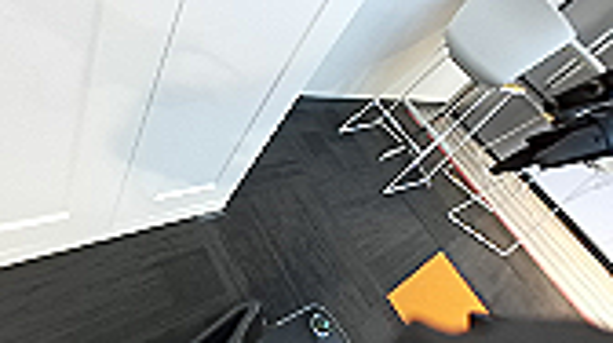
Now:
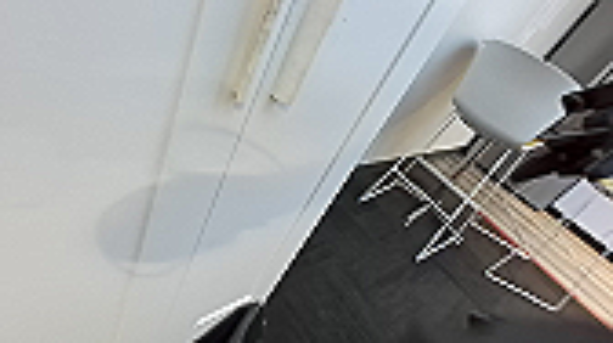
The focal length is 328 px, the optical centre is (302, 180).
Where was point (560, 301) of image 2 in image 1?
[509, 247]
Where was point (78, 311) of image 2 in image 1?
[26, 131]
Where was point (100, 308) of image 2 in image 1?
[51, 136]
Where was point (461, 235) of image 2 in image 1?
[431, 178]
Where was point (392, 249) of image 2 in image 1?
[362, 179]
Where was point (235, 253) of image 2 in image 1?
[198, 120]
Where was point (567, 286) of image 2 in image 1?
[518, 236]
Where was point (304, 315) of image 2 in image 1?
[267, 219]
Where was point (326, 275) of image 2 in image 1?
[294, 189]
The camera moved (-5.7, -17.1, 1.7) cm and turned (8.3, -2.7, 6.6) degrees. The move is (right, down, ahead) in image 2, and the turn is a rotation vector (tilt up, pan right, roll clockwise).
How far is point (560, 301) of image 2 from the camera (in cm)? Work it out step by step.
Match in image 1: (509, 247)
Lens distortion: small
Without the rotation = (509, 247) rotated by (-8.3, 2.7, -6.6) degrees = (549, 274)
Disparity in y = 274 − 301 = -27 px
Pixels from centre = 274 − 180 = 94 px
Depth = (focal length × move down − pixels from centre × move ahead) ÷ disparity = (328 × (-17.1) − 94 × 1.7) ÷ (-27) = (-5608.8 − 159.8) ÷ (-27) = -5768.6 ÷ (-27) = 213.7 cm
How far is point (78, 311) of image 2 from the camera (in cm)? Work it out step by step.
Match in image 1: (26, 131)
Lens distortion: small
Without the rotation = (26, 131) rotated by (-8.3, 2.7, -6.6) degrees = (51, 209)
Disparity in y = 209 − 311 = -102 px
Pixels from centre = 209 − 180 = 29 px
Depth = (focal length × move down − pixels from centre × move ahead) ÷ disparity = (328 × (-17.1) − 29 × 1.7) ÷ (-102) = (-5608.8 − 49.3) ÷ (-102) = -5658.1 ÷ (-102) = 55.5 cm
